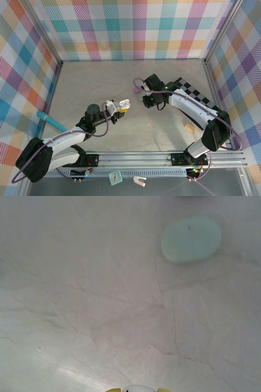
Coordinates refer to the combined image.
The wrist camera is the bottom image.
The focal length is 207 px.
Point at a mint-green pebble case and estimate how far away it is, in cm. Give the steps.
Pixel: (191, 239)
Edges: (160, 245), (221, 235)
Apparent size = sqrt((221 - 160)**2 + (245 - 235)**2) = 62 px
Physical size ~ 6.0 cm
Depth = focal length * physical size / apparent size = 207 * 6.0 / 62 = 20.0 cm
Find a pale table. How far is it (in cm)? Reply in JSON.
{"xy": [74, 302], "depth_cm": 24.9}
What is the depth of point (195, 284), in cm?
23.0
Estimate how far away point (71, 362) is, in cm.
25.3
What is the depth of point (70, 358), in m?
0.253
